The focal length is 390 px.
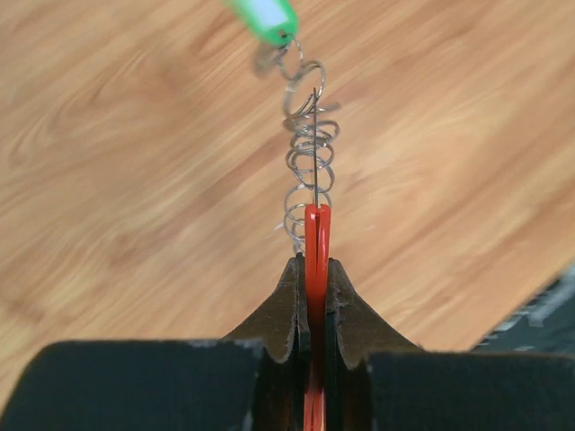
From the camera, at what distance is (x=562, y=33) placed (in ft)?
1.090

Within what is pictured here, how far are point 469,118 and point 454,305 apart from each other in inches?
6.85

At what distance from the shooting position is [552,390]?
30mm

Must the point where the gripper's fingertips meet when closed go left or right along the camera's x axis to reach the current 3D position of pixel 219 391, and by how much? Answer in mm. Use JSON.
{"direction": "left", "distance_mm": 17}

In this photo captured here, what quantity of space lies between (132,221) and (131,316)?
79mm

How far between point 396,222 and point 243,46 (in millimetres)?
194

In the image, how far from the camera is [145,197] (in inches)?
12.50

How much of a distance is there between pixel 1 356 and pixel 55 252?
93 millimetres

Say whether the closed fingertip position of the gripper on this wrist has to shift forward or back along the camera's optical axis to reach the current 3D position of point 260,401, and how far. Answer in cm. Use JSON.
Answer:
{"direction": "back", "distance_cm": 11.7}

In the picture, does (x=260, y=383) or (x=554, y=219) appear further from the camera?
(x=554, y=219)

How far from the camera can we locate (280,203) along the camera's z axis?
1.075ft

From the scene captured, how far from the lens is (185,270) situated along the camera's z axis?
1.074 ft

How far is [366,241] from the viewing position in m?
0.339

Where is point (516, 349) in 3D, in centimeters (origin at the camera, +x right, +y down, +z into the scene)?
(22.6, 13.3, 36.3)

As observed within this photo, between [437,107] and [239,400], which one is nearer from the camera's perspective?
[239,400]

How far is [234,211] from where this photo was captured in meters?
0.325

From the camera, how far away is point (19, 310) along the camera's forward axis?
0.319 metres

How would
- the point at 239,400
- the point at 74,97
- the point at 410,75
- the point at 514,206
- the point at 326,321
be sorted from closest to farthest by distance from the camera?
the point at 239,400 < the point at 326,321 < the point at 74,97 < the point at 410,75 < the point at 514,206

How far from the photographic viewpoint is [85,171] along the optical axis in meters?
0.311

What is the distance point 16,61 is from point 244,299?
0.808 feet

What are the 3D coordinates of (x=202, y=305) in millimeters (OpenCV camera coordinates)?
(-70, 76, 332)

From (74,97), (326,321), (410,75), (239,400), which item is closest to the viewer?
(239,400)

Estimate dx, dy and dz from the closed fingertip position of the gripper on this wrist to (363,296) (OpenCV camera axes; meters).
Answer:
(0.057, 0.054, 0.196)

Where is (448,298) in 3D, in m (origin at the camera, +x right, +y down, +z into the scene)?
(0.152, 0.078, 0.353)

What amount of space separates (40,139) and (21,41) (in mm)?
70

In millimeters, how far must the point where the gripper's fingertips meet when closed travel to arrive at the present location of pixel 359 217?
194

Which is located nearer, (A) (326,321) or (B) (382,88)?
(A) (326,321)
